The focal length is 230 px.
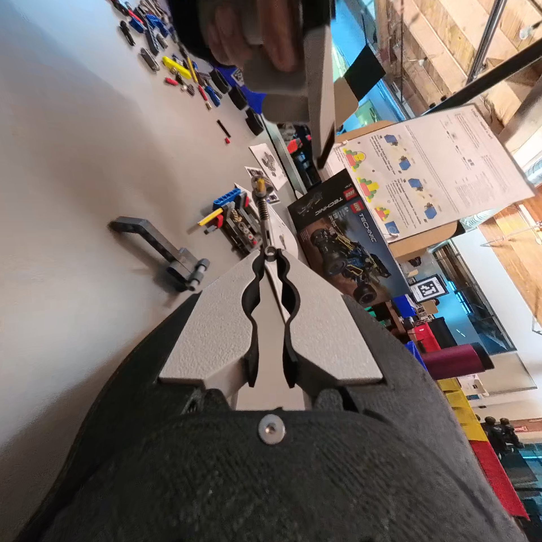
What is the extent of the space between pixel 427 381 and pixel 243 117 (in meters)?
0.617

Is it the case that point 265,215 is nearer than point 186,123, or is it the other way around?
point 265,215

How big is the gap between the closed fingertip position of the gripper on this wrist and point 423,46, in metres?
7.242

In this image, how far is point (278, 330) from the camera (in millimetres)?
266

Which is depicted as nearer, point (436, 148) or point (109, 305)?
point (109, 305)

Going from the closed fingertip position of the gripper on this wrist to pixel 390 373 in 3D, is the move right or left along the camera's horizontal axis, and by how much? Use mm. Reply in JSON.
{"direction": "right", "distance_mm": 34}

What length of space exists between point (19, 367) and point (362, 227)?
0.433m

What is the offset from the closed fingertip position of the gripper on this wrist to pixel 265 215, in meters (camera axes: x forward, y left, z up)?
(-0.005, 0.004, 0.022)

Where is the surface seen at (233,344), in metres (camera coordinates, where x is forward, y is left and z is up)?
(0.073, 0.012, -0.024)

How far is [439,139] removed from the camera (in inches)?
22.04

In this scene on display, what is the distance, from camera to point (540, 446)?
465.7 cm

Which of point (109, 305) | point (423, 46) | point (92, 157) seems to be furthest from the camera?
point (423, 46)

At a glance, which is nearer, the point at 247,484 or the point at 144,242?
the point at 247,484

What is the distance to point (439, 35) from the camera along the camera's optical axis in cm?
450.0

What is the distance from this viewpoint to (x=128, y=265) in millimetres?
149

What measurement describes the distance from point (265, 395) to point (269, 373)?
0.021 meters

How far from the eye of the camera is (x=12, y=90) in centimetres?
13.6

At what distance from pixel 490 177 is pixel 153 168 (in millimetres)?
717

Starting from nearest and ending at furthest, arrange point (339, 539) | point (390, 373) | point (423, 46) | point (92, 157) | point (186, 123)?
point (339, 539)
point (390, 373)
point (92, 157)
point (186, 123)
point (423, 46)

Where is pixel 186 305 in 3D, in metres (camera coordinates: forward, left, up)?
(0.088, 0.033, -0.013)

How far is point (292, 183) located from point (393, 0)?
24.187ft

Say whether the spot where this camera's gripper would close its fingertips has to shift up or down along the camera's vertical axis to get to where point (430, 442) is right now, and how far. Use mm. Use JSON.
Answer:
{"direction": "down", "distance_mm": 53}

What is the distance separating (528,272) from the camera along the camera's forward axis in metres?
4.998

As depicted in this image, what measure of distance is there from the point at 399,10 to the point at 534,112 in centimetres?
434.9

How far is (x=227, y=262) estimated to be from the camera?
0.239m

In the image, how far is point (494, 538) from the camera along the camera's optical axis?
0.038 meters

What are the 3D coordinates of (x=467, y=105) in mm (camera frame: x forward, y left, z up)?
(594, -512, 431)
